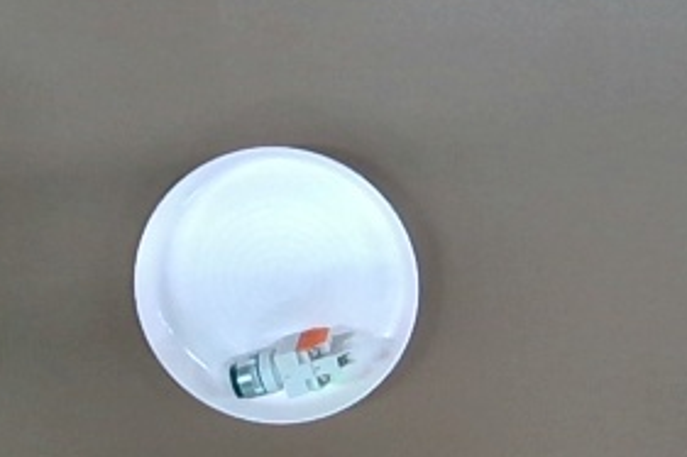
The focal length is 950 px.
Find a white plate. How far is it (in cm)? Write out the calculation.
Pixel: (275, 243)
Endpoints: (135, 285), (416, 285)
Size in the image = 416 - 135 = 281 px
Real size ≈ 18.3 cm
Distance = focal length · real size / size in the image = 950 · 18.3 / 281 = 61.9 cm
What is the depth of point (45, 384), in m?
0.65
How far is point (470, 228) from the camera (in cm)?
62.0
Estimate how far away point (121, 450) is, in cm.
65.0
